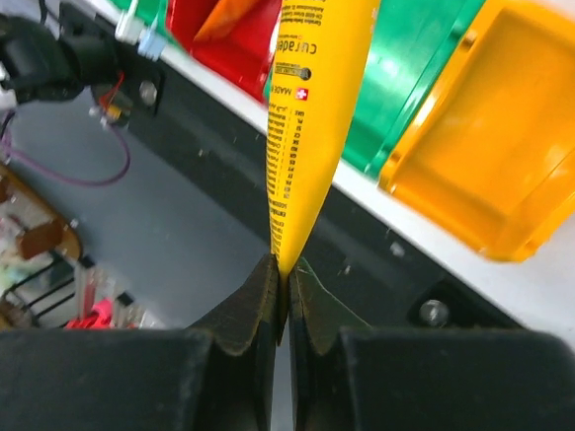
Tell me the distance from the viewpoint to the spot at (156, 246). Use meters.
0.671 meters
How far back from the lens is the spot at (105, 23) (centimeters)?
51.2 centimeters
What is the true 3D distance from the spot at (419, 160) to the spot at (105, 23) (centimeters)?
44.6 centimeters
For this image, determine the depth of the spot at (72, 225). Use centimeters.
79.6 centimeters
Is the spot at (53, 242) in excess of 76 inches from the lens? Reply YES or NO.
NO
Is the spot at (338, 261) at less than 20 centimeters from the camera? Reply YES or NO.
NO
